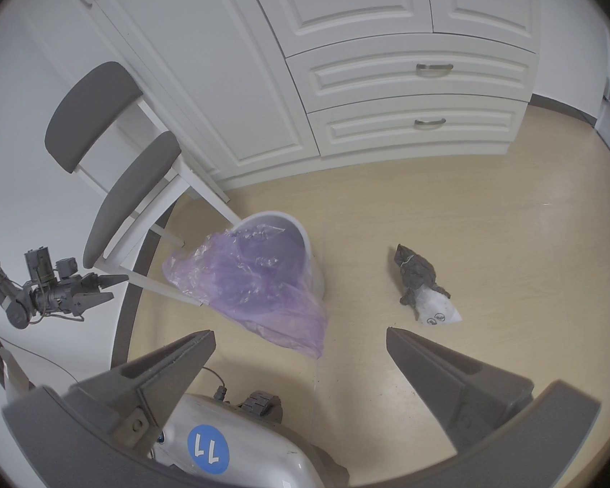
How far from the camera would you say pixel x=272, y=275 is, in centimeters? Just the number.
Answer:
29.6
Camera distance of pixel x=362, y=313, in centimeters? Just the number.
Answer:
47.1
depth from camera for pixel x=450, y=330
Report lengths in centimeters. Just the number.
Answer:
37.4
